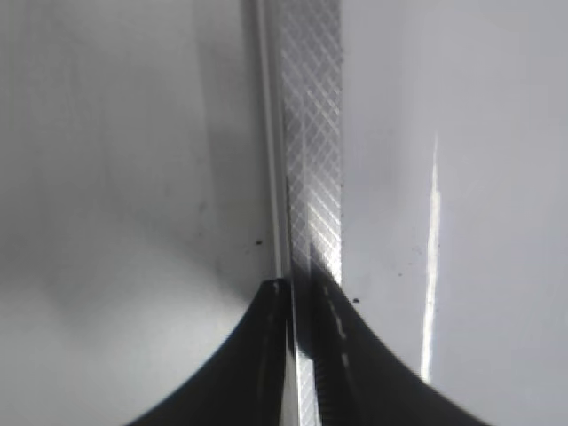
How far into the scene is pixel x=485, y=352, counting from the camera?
approx. 6.0 in
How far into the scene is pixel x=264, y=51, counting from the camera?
approx. 4.0 in
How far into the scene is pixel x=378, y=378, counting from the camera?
approx. 2.9 in
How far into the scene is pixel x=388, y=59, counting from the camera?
approx. 4.2 in
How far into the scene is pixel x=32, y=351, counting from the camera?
approx. 4.2 in
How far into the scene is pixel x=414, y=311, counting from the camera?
approx. 5.4 in
